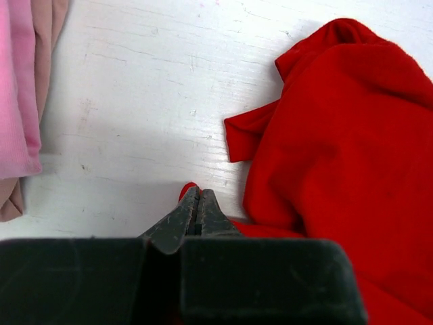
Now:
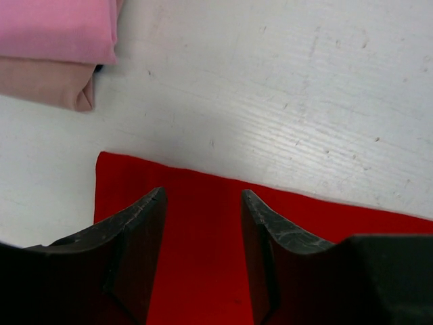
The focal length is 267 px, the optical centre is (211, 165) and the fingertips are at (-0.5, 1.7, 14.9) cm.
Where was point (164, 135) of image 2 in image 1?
[107, 229]
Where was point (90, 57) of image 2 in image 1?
[8, 175]
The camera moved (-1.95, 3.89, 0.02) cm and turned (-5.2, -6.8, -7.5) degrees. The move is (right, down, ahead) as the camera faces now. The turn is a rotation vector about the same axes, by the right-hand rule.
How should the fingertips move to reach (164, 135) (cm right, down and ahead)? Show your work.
Same point in image 1: (107, 229)
Lens distortion: small
Without the rotation = (107, 229) rotated by (5.2, 6.8, 7.5) degrees = (138, 191)
Disparity in y = 191 - 135 = 56 px
Pixels from centre = 191 - 165 = 26 px
Depth = (focal length * move down - pixels from centre * move ahead) / disparity = (267 * 3.89 - 26 * 0.02) / 56 = (1038.63 - 0.52) / 56 = 1038.11 / 56 = 18.5 cm
Right of the camera = (x - centre x) * depth / focal length = (164 - 211) * 18.5 / 267 = -3.3 cm
Down from the camera = (y - centre y) * depth / focal length = (135 - 165) * 18.5 / 267 = -2.1 cm
From the fingertips = (right, down, depth) - fingertips = (-3.3, -2.1, 18.5) - (-0.5, 1.7, 14.9) = (-2.8, -3.8, 3.6) cm
Between the fingers? no
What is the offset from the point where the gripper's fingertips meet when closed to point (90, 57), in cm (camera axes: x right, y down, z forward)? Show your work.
Same point in image 1: (8, 175)
Lens distortion: small
Without the rotation = (8, 175) rotated by (5.2, 6.8, 7.5) degrees = (55, 128)
Disparity in y = 128 - 57 = 71 px
Pixels from centre = 128 - 165 = -37 px
Depth = (focal length * move down - pixels from centre * move ahead) / disparity = (267 * 3.89 - (-37) * 0.02) / 71 = (1038.63 - (-0.74)) / 71 = 1039.37 / 71 = 14.6 cm
Right of the camera = (x - centre x) * depth / focal length = (90 - 211) * 14.6 / 267 = -6.6 cm
Down from the camera = (y - centre y) * depth / focal length = (57 - 165) * 14.6 / 267 = -5.9 cm
From the fingertips = (right, down, depth) - fingertips = (-6.6, -5.9, 14.6) - (-0.5, 1.7, 14.9) = (-6.1, -7.6, -0.3) cm
Between the fingers? no
